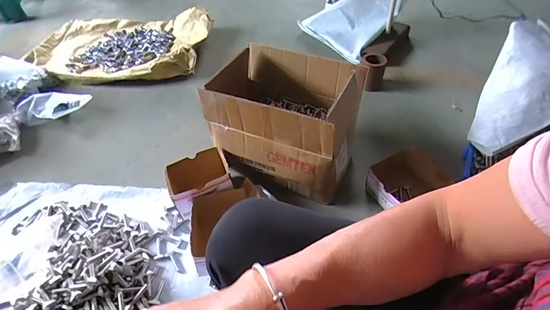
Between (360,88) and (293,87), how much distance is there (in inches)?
7.39

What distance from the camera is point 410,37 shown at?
4.401ft

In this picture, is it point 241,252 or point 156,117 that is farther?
point 156,117

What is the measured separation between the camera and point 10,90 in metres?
1.098

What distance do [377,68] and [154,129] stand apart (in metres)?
0.766

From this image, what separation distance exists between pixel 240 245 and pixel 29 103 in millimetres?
1092

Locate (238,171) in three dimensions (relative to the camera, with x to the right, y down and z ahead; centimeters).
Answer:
(-10.2, 4.4, 90.4)

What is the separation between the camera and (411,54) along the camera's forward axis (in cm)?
133.0

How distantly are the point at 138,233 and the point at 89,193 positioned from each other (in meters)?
0.214

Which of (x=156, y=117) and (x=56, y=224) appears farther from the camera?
(x=156, y=117)

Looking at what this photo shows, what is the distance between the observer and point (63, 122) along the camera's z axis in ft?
3.588

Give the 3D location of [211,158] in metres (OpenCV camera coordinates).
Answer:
(-0.166, 0.010, 0.860)

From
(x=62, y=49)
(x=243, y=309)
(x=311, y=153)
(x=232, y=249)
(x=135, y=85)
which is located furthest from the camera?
(x=62, y=49)

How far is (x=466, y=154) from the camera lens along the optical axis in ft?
2.853

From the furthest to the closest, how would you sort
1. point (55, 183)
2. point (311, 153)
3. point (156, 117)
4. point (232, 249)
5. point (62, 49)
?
point (62, 49) > point (156, 117) > point (55, 183) > point (311, 153) > point (232, 249)

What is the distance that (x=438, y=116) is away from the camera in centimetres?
108.0

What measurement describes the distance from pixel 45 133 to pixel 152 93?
0.356 meters

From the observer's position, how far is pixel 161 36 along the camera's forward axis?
142.4cm

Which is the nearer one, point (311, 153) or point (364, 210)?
point (311, 153)

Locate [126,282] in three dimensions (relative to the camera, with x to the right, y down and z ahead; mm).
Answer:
(-308, 264, 676)

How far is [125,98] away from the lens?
1.140 m

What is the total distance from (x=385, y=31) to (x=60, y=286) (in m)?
1.292

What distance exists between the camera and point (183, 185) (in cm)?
85.9
